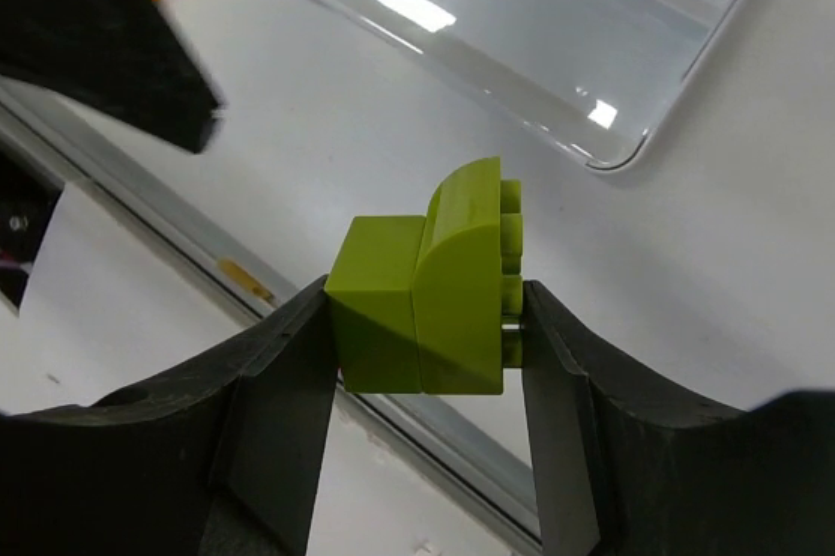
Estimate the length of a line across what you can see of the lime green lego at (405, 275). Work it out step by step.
True size ≈ 4.1 cm
Endpoints: (331, 275), (518, 275)
Size in pixels = 518 − 331 = 187 px
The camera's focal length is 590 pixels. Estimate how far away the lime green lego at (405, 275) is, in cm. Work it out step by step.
Depth = focal length × true size / size in pixels = 590 × 4.1 / 187 = 12.9 cm
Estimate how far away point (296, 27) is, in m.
0.37
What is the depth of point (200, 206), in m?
0.41
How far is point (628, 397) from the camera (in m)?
0.07
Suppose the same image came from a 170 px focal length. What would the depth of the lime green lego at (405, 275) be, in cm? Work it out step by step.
Depth = focal length × true size / size in pixels = 170 × 4.1 / 187 = 3.7 cm
